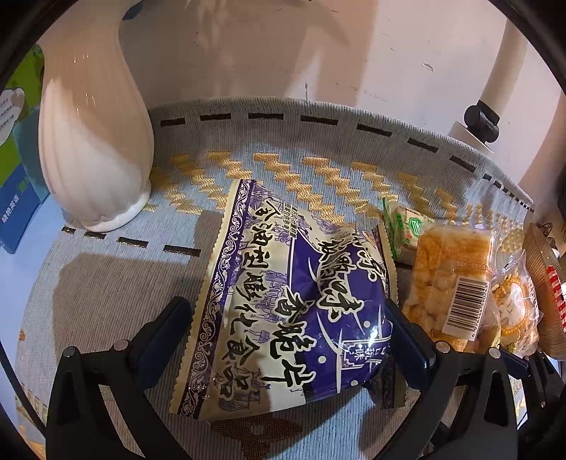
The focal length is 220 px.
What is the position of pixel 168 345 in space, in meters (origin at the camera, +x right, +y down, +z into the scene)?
(-0.047, 0.046, 0.075)

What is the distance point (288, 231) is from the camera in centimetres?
9.8

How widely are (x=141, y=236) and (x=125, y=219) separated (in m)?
0.021

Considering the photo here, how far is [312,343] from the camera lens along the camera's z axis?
6.5 cm

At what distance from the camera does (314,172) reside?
0.164m

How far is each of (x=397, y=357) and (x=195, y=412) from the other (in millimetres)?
80

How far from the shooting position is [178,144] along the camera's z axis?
15.8 centimetres

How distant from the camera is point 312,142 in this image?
0.493 ft

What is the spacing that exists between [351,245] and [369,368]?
53 mm

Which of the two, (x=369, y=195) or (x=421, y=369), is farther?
(x=369, y=195)

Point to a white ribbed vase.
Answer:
[92,141]

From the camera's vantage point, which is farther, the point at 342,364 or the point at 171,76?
the point at 171,76

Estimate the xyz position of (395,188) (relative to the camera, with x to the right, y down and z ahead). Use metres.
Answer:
(0.098, -0.042, 0.164)

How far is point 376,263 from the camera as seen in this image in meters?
0.091

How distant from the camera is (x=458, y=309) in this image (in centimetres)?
6.9

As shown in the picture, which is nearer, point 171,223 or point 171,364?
point 171,364

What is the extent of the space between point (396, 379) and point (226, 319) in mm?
78

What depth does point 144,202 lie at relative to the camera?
14.7 cm
